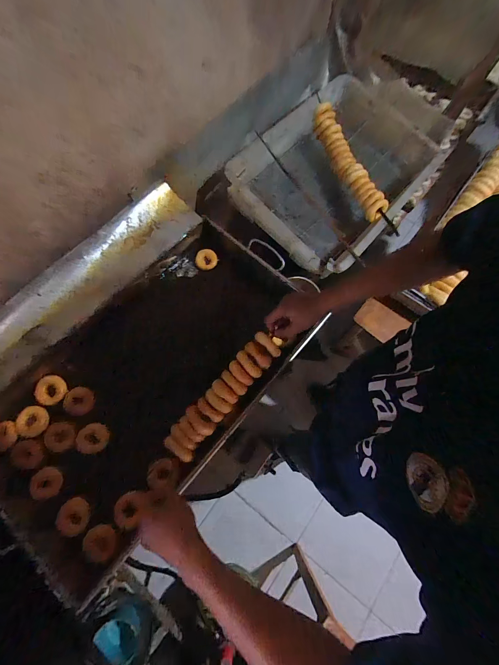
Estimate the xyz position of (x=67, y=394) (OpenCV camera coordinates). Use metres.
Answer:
(-0.482, 0.164, 0.760)

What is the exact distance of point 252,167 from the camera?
0.97 metres

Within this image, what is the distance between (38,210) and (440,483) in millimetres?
799

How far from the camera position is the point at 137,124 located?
0.66 metres

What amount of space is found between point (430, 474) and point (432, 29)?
1533 millimetres

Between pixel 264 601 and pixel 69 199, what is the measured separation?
826mm

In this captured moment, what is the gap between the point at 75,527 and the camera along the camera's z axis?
67.9 cm

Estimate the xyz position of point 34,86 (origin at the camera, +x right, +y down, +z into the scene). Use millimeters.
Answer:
(-361, -414, 483)

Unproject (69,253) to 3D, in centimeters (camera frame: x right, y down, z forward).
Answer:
(-45.1, -19.7, 71.8)

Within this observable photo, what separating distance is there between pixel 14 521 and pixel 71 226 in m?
0.68

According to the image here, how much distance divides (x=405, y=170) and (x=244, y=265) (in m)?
0.69

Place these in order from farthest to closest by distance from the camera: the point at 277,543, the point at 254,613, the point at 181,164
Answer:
1. the point at 277,543
2. the point at 181,164
3. the point at 254,613

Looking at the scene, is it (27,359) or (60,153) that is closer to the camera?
(60,153)

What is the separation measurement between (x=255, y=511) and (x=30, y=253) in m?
1.38

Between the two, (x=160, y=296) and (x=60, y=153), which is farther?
(x=160, y=296)

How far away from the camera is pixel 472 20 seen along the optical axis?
3.421 feet

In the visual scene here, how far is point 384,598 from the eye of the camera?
48.83 inches

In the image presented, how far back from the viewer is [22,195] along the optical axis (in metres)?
0.56

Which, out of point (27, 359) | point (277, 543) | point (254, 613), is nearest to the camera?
point (254, 613)

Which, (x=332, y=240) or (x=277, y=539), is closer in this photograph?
(x=332, y=240)

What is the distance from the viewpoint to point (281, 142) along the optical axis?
39.76 inches

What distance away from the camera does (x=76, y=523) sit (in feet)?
2.25

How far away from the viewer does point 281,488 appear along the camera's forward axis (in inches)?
57.88
